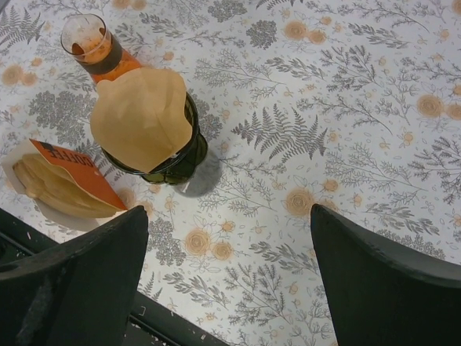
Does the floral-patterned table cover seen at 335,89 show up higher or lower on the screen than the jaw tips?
higher
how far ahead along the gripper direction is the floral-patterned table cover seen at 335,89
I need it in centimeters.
around 36.3 centimeters
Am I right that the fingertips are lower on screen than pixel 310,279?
no
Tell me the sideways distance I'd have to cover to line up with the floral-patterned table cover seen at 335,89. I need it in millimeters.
180 millimeters to the right
